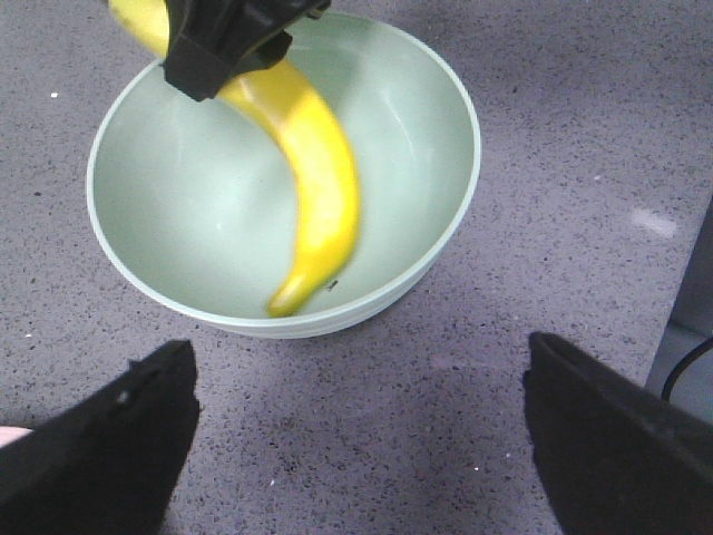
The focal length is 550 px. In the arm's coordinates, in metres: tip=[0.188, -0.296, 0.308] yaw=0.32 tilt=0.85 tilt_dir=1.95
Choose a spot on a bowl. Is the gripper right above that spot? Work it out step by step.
Bowl: pixel (167, 211)
Going straight down, the gripper lands at: (365, 486)
Error right in the picture ≈ -0.112 m
Error up in the picture ≈ 0.135 m
Picture right, in the arm's axes = (cos(yaw), sin(yaw)) = (cos(0.32), sin(0.32)) = (0.949, 0.315)
Picture up, in the arm's axes = (-sin(yaw), cos(yaw)) = (-0.315, 0.949)
Move = error right · picture right + error up · picture up = -0.112 · (0.949, 0.315) + 0.135 · (-0.315, 0.949) = (-0.149, 0.093) m
Goal = tip + move = (0.188, -0.296) + (-0.149, 0.093) = (0.039, -0.203) m
Length of the move = √((-0.149)² + 0.093²) = 0.176 m
Lined up (within 0.02 m)? 0.176 ≥ 0.02, so no
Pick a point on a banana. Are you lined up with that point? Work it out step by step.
Banana: pixel (318, 190)
Going straight down, the gripper lands at: (365, 486)
Error right in the picture ≈ -0.028 m
Error up in the picture ≈ 0.145 m
Picture right, in the arm's axes = (cos(yaw), sin(yaw)) = (cos(0.32), sin(0.32)) = (0.949, 0.315)
Picture up, in the arm's axes = (-sin(yaw), cos(yaw)) = (-0.315, 0.949)
Move = error right · picture right + error up · picture up = -0.028 · (0.949, 0.315) + 0.145 · (-0.315, 0.949) = (-0.072, 0.129) m
Goal = tip + move = (0.188, -0.296) + (-0.072, 0.129) = (0.116, -0.167) m
Length of the move = √((-0.072)² + 0.129²) = 0.148 m
Lined up (within 0.02 m)? 0.148 ≥ 0.02, so no
